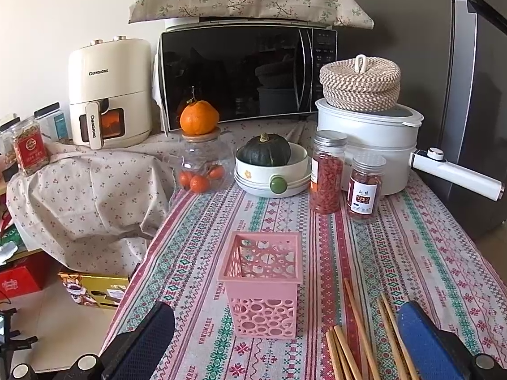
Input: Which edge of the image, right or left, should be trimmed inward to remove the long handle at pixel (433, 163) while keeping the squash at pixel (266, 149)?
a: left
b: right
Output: b
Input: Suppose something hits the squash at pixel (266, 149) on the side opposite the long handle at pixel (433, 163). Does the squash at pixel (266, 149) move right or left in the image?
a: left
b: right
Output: b
